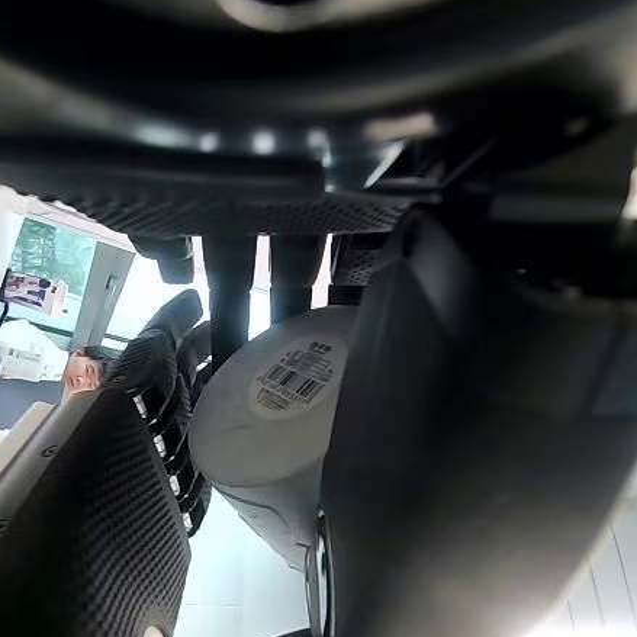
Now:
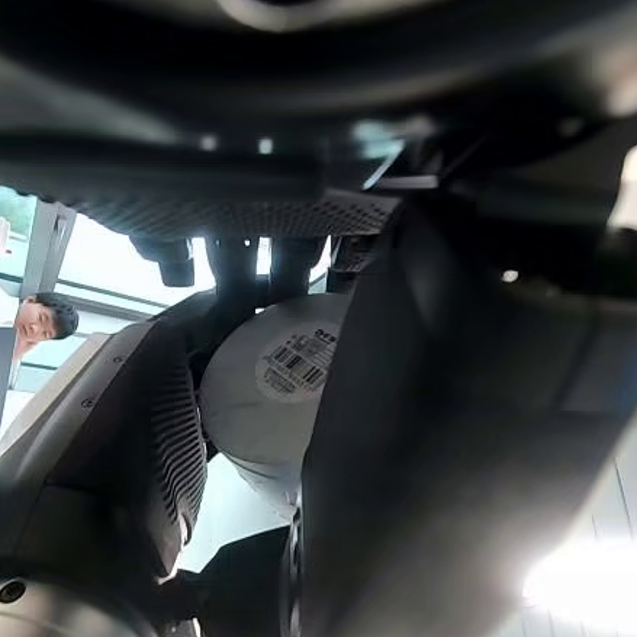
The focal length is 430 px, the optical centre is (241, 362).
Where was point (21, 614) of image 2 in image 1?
out of view
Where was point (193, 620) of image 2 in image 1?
out of view
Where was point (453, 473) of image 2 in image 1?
on the gripper
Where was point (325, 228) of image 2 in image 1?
on the gripper
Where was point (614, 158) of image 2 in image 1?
on the gripper
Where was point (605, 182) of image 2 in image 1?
on the gripper
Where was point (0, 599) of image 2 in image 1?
out of view
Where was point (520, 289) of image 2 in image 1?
on the gripper
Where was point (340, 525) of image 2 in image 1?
on the gripper
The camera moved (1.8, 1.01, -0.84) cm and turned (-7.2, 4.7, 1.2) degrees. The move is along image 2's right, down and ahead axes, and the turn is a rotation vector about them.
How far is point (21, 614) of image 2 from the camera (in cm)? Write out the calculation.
In image 1: out of view, so can't triangulate
Estimated depth: about 9.7 cm
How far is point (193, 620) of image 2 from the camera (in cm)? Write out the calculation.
In image 1: out of view, so can't triangulate
Estimated depth: about 13.6 cm
